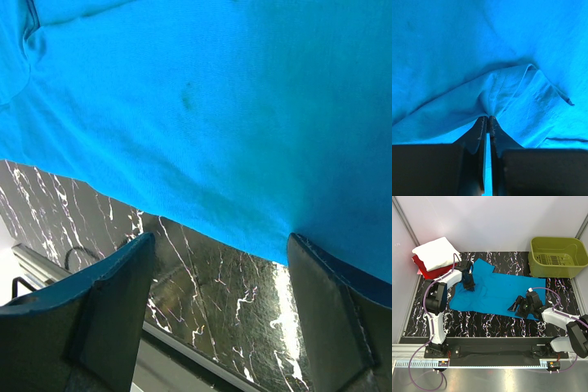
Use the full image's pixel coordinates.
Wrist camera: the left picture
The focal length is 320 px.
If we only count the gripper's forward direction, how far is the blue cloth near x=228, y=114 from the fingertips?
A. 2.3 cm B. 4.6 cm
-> B
